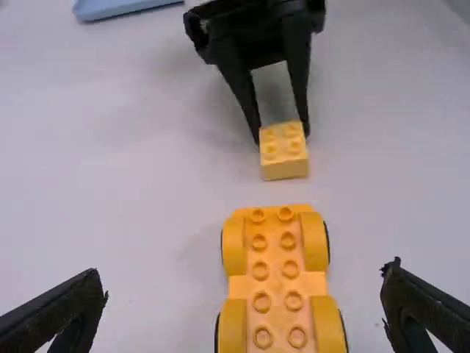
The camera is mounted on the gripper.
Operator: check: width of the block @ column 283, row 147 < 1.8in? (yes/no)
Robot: yes
